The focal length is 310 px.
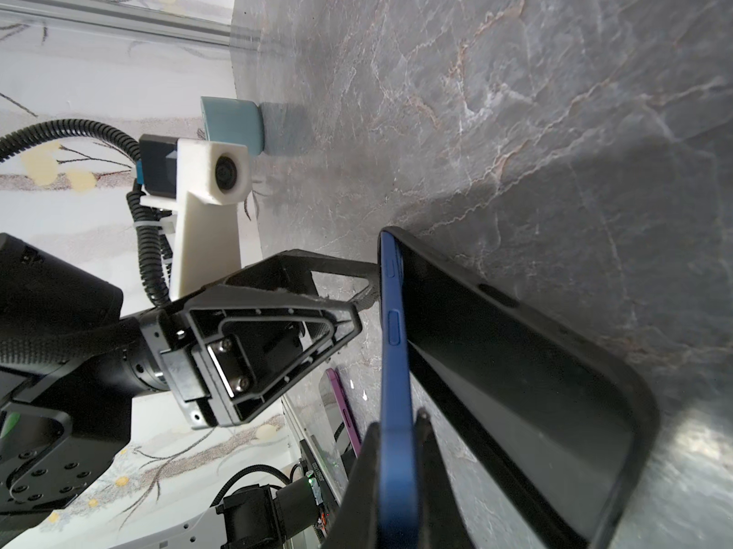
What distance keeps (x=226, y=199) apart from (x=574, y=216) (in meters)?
0.175

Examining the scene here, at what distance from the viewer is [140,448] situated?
0.707 meters

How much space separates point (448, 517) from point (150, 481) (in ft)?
2.906

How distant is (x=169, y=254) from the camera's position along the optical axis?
0.662 ft

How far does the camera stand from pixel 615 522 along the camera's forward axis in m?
0.098

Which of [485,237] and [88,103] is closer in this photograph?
[485,237]

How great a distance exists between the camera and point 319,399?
46.1 cm

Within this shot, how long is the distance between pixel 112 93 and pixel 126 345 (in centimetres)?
62.1

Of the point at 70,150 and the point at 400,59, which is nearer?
the point at 400,59

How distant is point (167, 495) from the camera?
742 millimetres

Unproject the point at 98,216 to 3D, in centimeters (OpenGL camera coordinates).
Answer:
(-49.4, 10.3, -63.4)

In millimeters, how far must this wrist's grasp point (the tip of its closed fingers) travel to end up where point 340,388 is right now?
273

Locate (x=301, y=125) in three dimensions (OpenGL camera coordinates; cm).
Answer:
(-6.4, 14.4, -32.2)

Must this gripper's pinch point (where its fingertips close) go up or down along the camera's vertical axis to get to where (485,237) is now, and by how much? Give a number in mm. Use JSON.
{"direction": "up", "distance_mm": 62}

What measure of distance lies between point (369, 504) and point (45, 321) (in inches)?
8.22

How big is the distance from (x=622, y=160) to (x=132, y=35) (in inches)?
32.68

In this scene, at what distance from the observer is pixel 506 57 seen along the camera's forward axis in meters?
0.105

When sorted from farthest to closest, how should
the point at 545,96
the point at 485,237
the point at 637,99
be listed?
the point at 485,237 > the point at 545,96 > the point at 637,99

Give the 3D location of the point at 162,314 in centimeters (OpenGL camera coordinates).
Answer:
(-9.9, -1.8, -16.6)

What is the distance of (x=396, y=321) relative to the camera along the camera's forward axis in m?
0.103

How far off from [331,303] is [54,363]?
164 millimetres

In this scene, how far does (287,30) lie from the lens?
309mm

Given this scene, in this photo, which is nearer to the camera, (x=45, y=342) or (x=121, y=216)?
(x=45, y=342)

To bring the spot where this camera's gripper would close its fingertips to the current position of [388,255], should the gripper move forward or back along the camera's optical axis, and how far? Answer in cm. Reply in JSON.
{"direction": "forward", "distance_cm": 5.1}

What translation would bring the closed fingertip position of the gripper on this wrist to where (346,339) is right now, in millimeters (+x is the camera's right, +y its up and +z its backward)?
(-18, 17, -64)

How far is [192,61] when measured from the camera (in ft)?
2.156

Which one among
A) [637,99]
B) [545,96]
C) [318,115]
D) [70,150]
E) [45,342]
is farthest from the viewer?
[70,150]
